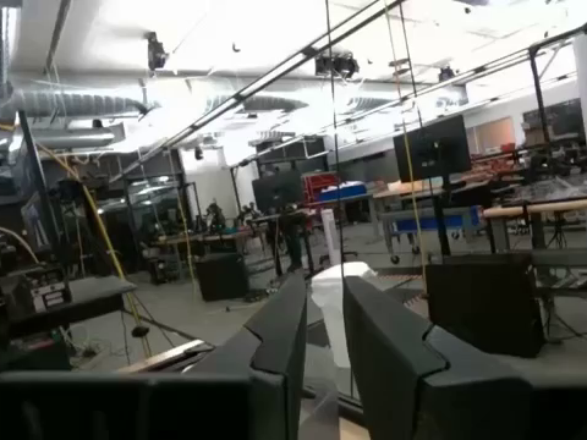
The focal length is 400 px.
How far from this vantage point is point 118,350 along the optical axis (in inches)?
130.71

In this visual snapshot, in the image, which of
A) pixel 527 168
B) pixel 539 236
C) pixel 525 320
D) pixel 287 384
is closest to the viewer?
pixel 287 384

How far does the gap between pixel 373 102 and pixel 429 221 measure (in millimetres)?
2529

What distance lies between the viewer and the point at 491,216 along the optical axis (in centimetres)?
239.6

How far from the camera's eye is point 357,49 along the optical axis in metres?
4.781

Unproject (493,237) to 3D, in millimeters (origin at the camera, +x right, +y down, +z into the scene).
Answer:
(1322, 118, 2625)

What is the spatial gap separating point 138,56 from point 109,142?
1304 mm

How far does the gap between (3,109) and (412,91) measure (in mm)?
4525

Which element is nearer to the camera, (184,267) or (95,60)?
(95,60)

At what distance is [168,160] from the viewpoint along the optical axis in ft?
17.877

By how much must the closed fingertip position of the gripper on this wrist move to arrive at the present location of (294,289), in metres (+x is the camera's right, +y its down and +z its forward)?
(-0.010, -0.002, -0.012)

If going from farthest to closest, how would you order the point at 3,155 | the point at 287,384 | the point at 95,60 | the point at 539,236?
the point at 3,155
the point at 95,60
the point at 539,236
the point at 287,384

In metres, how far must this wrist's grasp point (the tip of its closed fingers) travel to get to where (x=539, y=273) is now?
2.587

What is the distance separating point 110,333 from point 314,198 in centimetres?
236.3

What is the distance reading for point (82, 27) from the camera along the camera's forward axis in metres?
3.516

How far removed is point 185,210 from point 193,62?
193.1 cm

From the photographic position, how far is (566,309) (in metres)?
2.575

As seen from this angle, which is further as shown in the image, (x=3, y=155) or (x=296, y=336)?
(x=3, y=155)

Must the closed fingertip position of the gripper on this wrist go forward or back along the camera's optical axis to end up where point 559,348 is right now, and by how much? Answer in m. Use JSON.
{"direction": "forward", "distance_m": 2.029}

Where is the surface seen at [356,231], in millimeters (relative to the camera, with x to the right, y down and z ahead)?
(785, 146, 4980)

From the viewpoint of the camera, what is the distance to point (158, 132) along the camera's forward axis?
532.4 cm

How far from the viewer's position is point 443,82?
5.073 metres

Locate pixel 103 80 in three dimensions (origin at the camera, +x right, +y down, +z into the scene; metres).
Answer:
(-2.096, -1.542, 4.349)

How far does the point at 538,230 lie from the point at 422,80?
329.4 cm

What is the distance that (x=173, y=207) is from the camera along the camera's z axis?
213.96 inches

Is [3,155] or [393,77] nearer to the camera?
[3,155]

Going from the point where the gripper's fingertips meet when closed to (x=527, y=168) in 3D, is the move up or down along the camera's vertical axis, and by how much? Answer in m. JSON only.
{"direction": "up", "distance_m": 0.389}
